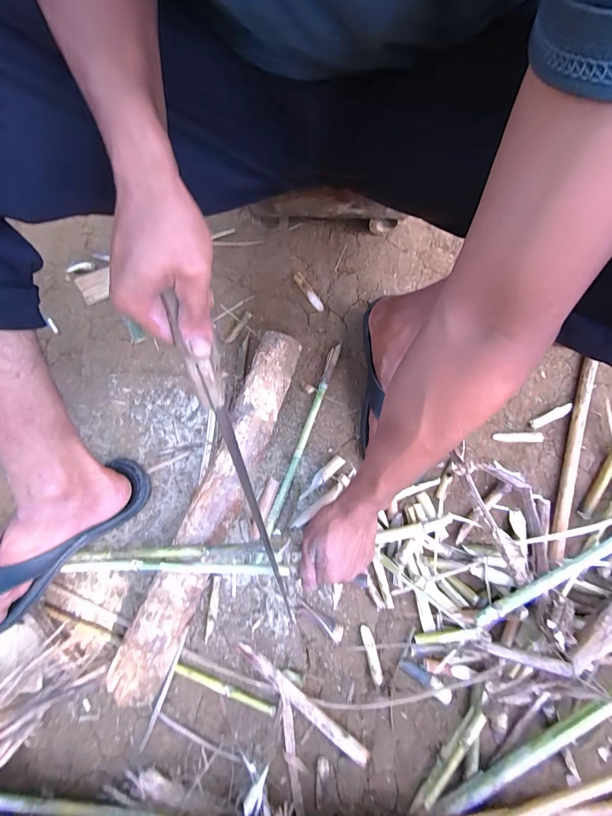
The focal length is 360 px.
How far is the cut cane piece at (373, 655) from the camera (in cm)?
47.4
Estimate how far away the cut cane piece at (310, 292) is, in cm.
58.3
